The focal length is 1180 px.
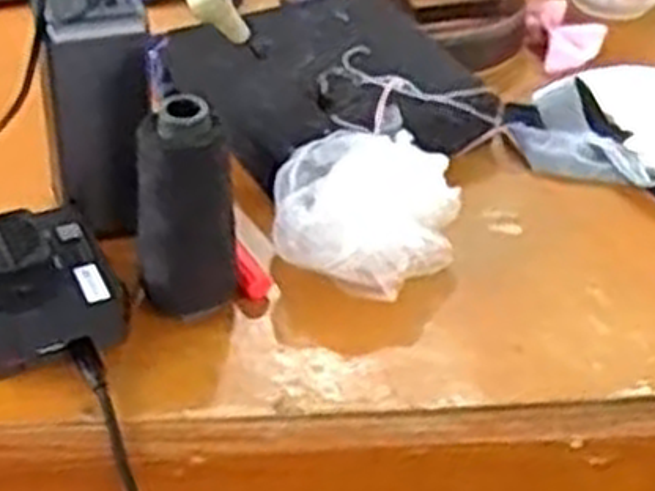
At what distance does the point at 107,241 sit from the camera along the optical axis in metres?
0.629

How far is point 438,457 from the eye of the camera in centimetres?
56.1

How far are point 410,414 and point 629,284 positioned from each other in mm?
155

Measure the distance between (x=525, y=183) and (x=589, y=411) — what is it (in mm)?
176

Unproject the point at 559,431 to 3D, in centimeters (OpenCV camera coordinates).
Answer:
(11.0, 8.9, 55.7)

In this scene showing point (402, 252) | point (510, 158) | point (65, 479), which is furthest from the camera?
point (510, 158)

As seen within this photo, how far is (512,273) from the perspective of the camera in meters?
0.632

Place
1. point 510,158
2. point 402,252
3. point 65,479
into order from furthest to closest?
point 510,158 > point 402,252 > point 65,479

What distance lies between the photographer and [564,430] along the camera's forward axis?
1.826ft

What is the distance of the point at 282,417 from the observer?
54.4cm

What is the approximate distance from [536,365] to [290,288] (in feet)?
0.438

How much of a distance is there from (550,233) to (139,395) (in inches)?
9.93

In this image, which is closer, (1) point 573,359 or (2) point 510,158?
(1) point 573,359

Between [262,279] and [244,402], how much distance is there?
7.4 centimetres

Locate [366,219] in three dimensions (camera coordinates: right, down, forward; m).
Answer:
(0.020, -0.013, 0.600)

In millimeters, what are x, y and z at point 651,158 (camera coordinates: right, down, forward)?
(194, -52, 715)

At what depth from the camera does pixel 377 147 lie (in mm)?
620

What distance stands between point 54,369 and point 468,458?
0.665ft

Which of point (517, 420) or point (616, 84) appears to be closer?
point (517, 420)

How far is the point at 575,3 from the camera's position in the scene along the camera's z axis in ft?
2.745

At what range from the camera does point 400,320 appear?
594 millimetres

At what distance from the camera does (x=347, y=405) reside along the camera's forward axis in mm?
548

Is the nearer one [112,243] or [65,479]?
[65,479]
